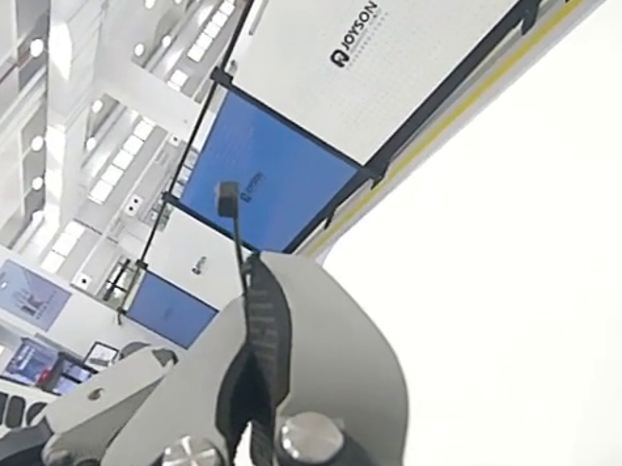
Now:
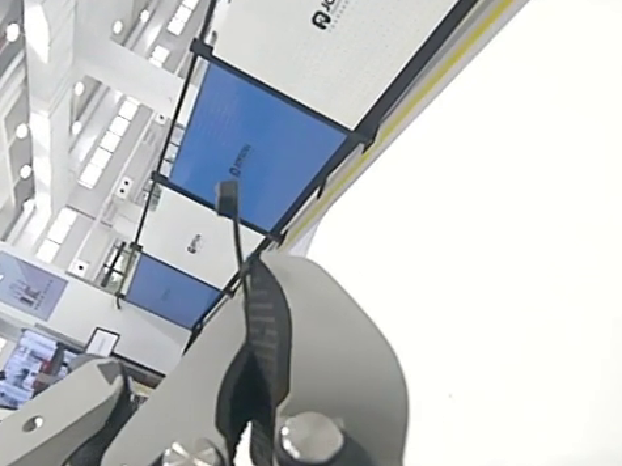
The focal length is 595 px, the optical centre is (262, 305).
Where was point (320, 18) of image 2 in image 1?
[338, 56]
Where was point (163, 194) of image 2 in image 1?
[172, 214]
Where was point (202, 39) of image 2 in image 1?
[222, 68]
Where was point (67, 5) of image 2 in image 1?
[92, 26]
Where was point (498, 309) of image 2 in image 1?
[498, 338]
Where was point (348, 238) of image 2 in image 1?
[355, 267]
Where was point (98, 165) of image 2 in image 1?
[109, 182]
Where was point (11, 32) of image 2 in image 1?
[35, 47]
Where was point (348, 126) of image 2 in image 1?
[359, 161]
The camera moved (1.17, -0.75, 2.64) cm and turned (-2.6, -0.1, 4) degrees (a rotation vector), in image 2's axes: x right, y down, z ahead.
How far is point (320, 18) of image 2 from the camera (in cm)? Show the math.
Same point in image 1: (338, 56)
Lens distortion: small
Without the rotation = (338, 56) rotated by (2.6, 0.1, -4) degrees = (322, 19)
Parallax in x = 322 - 320 = 2 px, too small to triangulate
Depth by eye: about 264.3 cm
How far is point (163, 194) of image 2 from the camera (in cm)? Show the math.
Same point in image 1: (172, 214)
Lens distortion: small
Without the rotation = (172, 214) rotated by (2.6, 0.1, -4) degrees = (165, 193)
Parallax in x = 165 - 163 = 2 px, too small to triangulate
Depth by eye: about 416.2 cm
